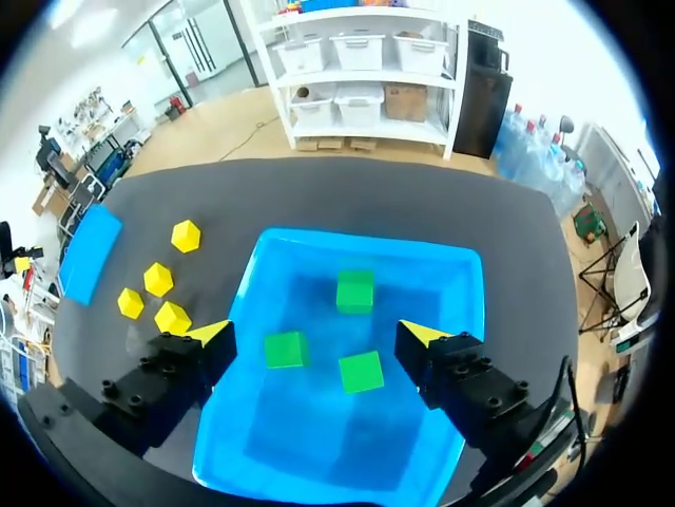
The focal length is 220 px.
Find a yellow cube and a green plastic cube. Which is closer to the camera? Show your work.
Yellow cube: at (186, 237), depth: about 25.5 cm
Green plastic cube: at (354, 284), depth: about 18.0 cm
Compare the depths: 18.0 < 25.5
Closer to the camera: green plastic cube
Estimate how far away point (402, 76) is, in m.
0.88
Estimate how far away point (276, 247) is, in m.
0.18
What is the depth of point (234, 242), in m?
0.27
